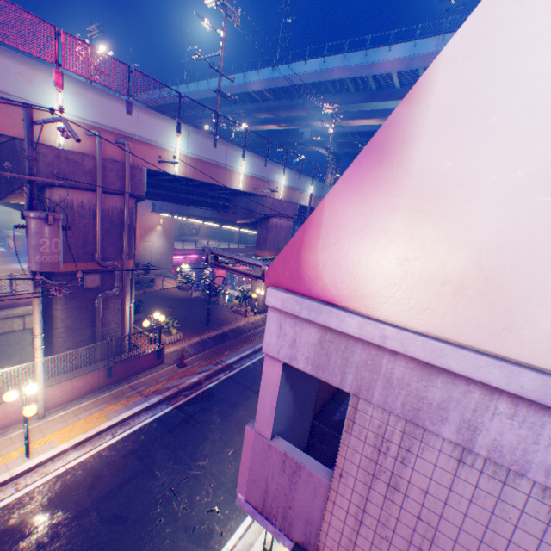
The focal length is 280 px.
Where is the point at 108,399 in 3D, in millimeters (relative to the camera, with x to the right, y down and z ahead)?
(-6657, 4946, 10953)

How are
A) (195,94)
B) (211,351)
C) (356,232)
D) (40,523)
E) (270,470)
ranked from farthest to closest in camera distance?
(195,94)
(211,351)
(40,523)
(270,470)
(356,232)

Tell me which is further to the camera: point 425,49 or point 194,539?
point 425,49

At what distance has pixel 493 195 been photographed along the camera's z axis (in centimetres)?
189

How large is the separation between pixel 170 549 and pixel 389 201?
923 cm

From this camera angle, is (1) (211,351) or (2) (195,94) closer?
(1) (211,351)

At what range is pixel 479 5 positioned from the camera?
1830mm

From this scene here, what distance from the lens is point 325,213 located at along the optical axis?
2572 mm

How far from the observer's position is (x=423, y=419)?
7.43ft

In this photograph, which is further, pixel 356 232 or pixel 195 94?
pixel 195 94

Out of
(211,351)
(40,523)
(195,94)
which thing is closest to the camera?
(40,523)

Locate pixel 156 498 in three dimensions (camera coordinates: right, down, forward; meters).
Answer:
(-3.39, 6.32, 7.83)

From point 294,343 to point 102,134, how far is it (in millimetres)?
11825

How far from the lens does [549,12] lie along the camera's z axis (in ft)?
5.44

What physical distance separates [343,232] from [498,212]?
43.1 inches

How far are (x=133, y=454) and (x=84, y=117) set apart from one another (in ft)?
40.5

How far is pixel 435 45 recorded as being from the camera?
27.0 meters

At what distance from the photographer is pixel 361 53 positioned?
101ft

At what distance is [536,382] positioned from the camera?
1788 millimetres

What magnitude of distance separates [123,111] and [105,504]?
547 inches

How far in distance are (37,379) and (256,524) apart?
8384 millimetres

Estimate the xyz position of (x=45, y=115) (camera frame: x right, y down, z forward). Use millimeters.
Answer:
(-8092, -5611, 9680)

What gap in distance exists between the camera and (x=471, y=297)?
201cm
